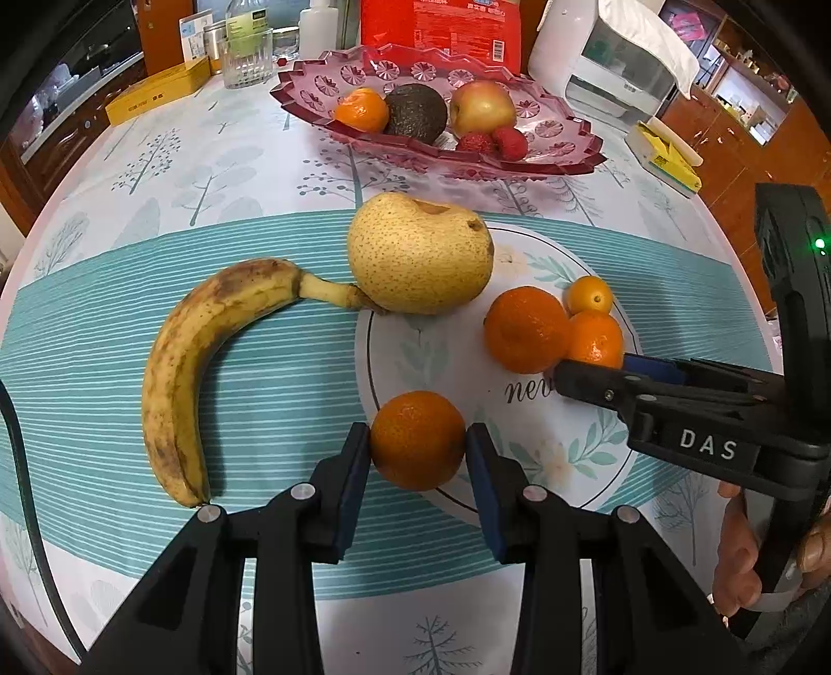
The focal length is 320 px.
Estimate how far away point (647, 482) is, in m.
0.159
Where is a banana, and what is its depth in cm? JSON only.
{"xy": [246, 291], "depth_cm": 13.8}
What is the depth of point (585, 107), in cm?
39.2
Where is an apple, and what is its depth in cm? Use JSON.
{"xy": [480, 104], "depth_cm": 20.7}
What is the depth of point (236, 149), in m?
0.218
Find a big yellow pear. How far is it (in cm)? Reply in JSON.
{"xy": [419, 256], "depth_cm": 12.9}
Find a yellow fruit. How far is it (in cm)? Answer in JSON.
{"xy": [590, 291], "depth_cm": 17.2}
